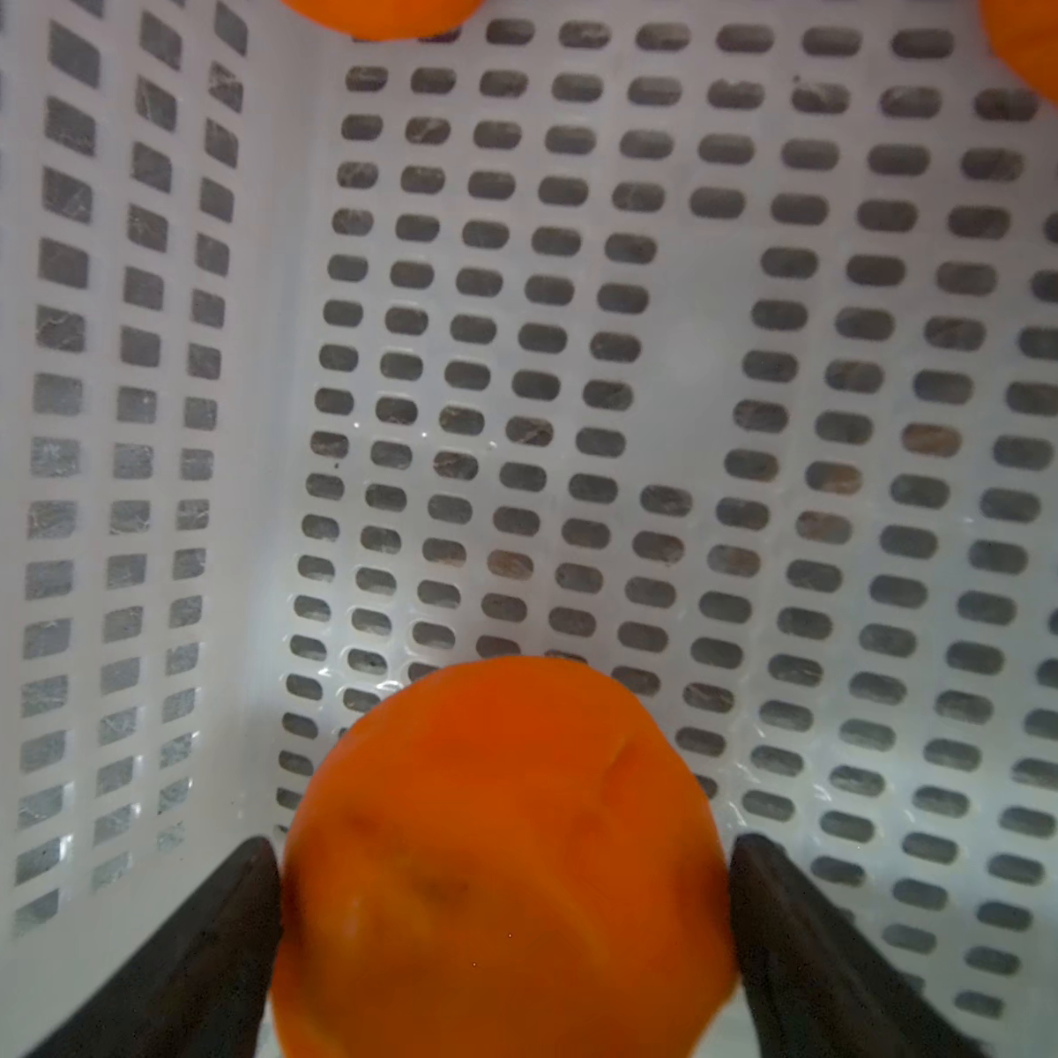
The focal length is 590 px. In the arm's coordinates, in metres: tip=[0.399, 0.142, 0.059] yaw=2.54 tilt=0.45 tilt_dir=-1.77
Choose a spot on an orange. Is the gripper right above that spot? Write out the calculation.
Orange: at (504, 861)
Spot straight below the gripper: (512, 864)
Error right in the image ≈ 0.002 m
Error up in the image ≈ 0.010 m
Image right, in the arm's axes = (cos(yaw), sin(yaw)) = (cos(2.54), sin(2.54)) = (-0.824, 0.566)
Image up, in the arm's axes = (-sin(yaw), cos(yaw)) = (-0.566, -0.824)
Move = error right · image right + error up · image up = 0.002 · (-0.824, 0.566) + 0.010 · (-0.566, -0.824) = (-0.007, -0.007) m
Target = tip + move = (0.399, 0.142) + (-0.007, -0.007) = (0.392, 0.135) m
Distance to move = √((-0.007)² + (-0.007)²) = 0.010 m
Lined up (within 0.02 m)? 0.010 < 0.02, so yes
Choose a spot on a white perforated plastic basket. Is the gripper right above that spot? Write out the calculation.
White perforated plastic basket: at (240, 365)
Spot straight below the gripper: (512, 864)
Error right in the image ≈ -0.074 m
Error up in the image ≈ 0.084 m
Image right, in the arm's axes = (cos(yaw), sin(yaw)) = (cos(2.54), sin(2.54)) = (-0.824, 0.566)
Image up, in the arm's axes = (-sin(yaw), cos(yaw)) = (-0.566, -0.824)
Move = error right · image right + error up · image up = -0.074 · (-0.824, 0.566) + 0.084 · (-0.566, -0.824) = (0.013, -0.111) m
Target = tip + move = (0.399, 0.142) + (0.013, -0.111) = (0.412, 0.031) m
Distance to move = √(0.013² + (-0.111)²) = 0.112 m
Lined up (within 0.02 m)? 0.112 ≥ 0.02, so no
